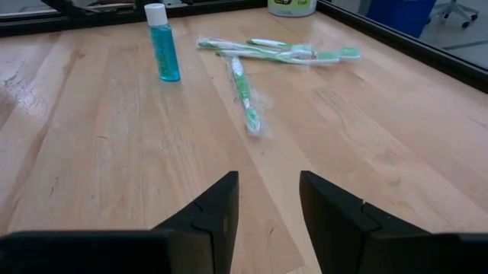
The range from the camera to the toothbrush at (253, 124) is 25.0 cm.
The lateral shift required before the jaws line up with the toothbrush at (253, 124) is 0.2 cm to the left.
